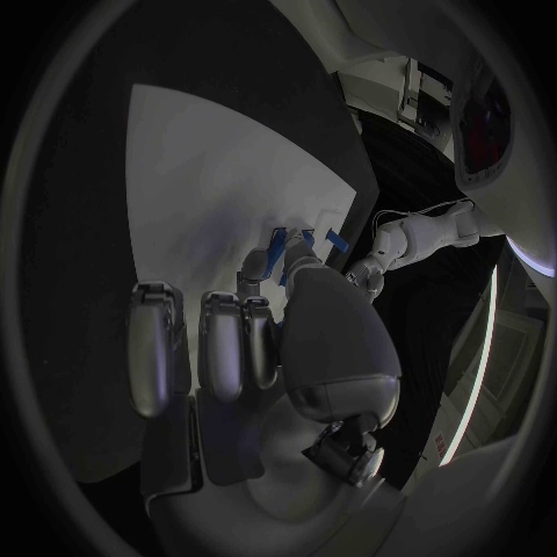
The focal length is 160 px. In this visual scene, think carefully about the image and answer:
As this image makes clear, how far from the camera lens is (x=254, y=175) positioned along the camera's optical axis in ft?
0.399

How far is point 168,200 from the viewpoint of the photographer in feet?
0.267

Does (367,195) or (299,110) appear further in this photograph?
(367,195)

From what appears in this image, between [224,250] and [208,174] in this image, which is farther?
[224,250]

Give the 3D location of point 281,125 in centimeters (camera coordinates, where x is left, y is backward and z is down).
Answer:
(-0.6, -11.2, -10.6)

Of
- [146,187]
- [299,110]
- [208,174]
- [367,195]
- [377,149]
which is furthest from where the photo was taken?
[377,149]

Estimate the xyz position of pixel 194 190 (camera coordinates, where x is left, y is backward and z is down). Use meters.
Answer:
(0.054, -0.092, -0.047)

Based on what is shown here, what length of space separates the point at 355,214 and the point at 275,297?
0.346 metres

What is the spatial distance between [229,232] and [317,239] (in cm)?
18.4

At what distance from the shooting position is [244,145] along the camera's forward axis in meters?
0.100

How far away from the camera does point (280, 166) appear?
13.6 cm

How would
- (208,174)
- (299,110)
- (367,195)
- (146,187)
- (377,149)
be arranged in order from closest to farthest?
(146,187) < (208,174) < (299,110) < (367,195) < (377,149)

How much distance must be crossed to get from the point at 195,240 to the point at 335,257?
1.485 feet

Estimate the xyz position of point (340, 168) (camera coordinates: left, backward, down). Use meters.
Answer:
(-0.109, -0.222, -0.145)

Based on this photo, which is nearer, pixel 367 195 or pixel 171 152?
pixel 171 152

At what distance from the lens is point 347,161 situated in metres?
0.229

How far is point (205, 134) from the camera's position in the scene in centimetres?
7.7

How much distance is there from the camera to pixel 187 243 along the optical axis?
107mm

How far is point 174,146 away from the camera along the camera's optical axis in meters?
0.068

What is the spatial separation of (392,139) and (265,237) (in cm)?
152.0

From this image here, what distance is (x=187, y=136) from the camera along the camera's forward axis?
0.070m

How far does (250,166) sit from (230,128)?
0.031 m

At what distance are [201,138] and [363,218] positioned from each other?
0.645m
